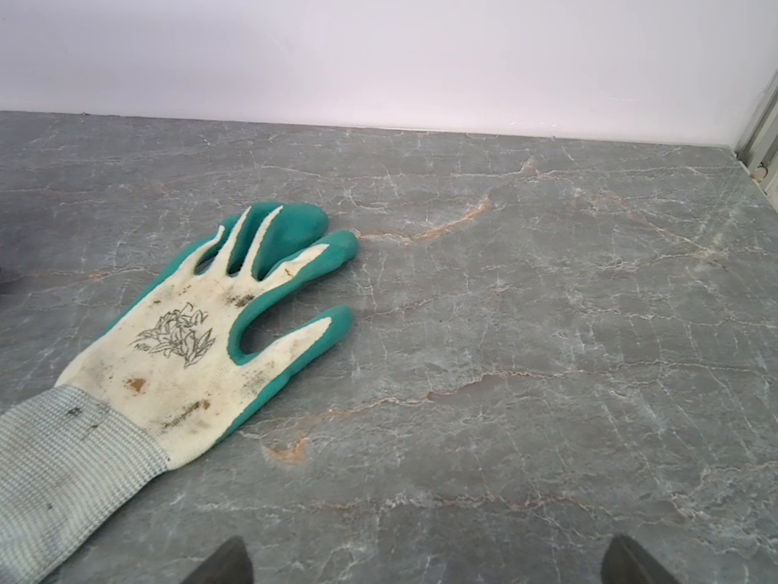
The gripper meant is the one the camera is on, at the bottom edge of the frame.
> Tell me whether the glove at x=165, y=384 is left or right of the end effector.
left
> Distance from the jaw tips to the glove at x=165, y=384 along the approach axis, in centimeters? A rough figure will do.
10
